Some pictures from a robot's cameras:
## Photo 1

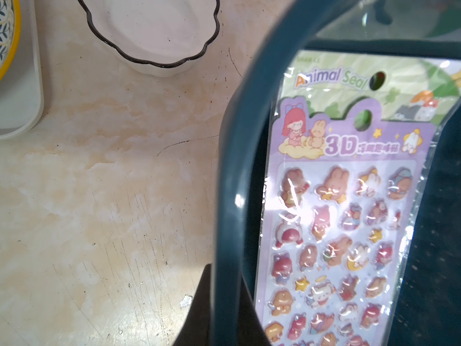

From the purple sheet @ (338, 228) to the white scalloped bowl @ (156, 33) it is 257mm.
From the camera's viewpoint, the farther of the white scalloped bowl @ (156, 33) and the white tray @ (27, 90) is the white scalloped bowl.
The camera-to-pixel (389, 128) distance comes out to 110mm.
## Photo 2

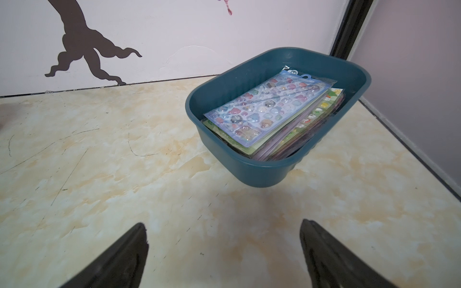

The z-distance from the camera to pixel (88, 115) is 333mm.
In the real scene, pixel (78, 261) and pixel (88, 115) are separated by 270mm, point to point.
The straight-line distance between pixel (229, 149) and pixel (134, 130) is 211mm.
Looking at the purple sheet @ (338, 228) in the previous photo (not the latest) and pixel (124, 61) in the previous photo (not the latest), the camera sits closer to the purple sheet @ (338, 228) in the previous photo (not the latest).
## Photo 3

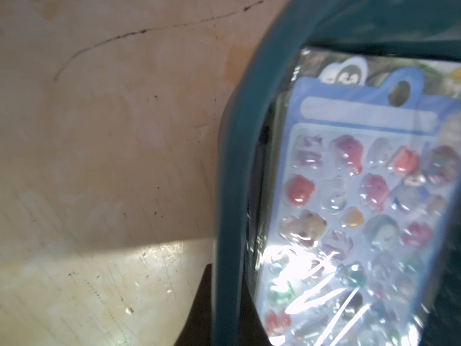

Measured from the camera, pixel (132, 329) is 109mm away.
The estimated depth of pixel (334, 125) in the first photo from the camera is 105mm.
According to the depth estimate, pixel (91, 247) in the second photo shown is 171mm from the camera.
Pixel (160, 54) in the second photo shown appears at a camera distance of 405mm.
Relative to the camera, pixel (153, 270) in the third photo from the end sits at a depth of 206mm.
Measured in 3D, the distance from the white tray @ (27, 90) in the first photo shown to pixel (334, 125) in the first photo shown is 263mm.
